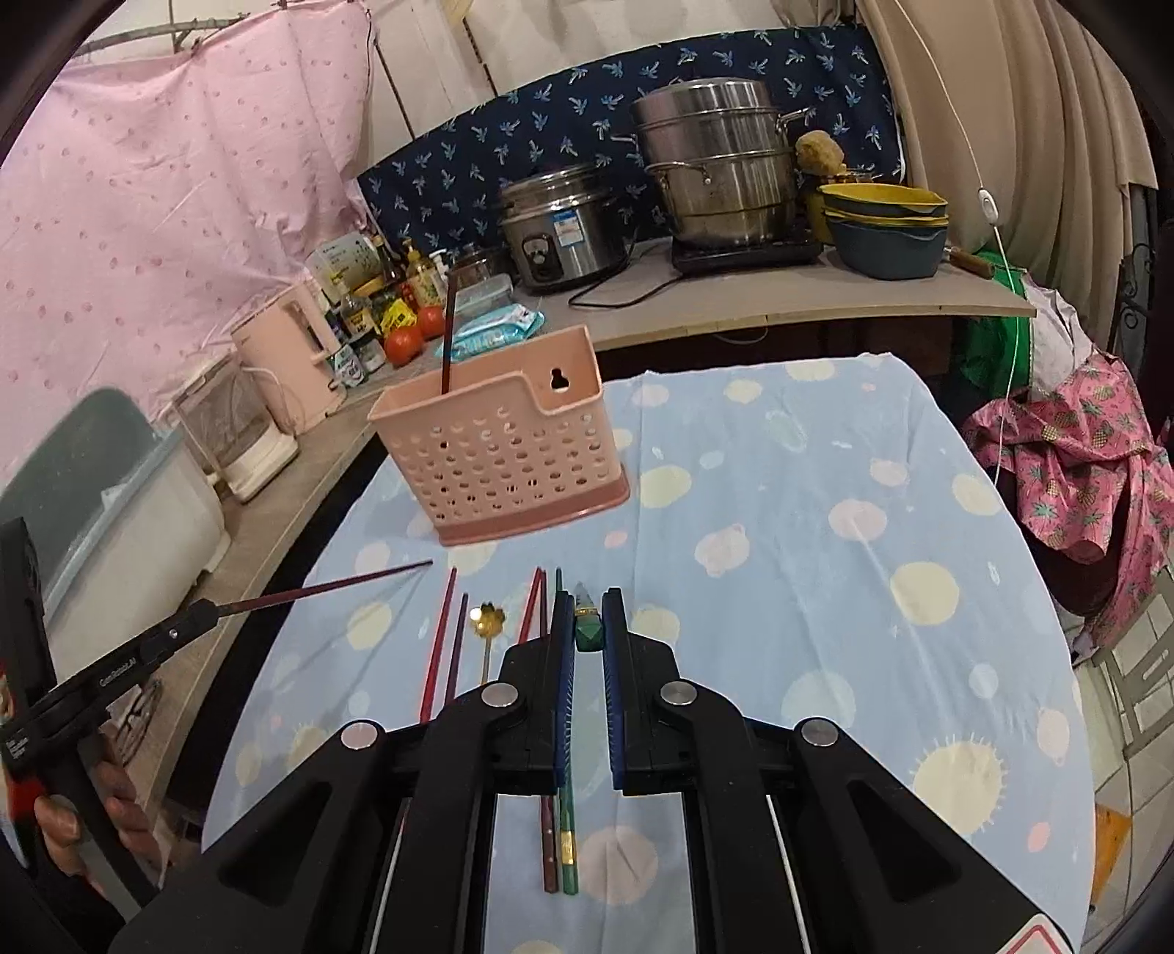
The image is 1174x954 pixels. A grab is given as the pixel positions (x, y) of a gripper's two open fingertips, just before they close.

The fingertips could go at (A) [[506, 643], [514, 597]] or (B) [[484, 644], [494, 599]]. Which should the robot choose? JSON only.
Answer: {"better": "B", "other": "slips"}

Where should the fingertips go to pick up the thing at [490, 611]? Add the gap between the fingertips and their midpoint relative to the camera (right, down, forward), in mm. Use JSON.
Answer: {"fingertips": [[481, 645], [492, 598]], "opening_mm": 44, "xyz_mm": [-79, 98, 332]}

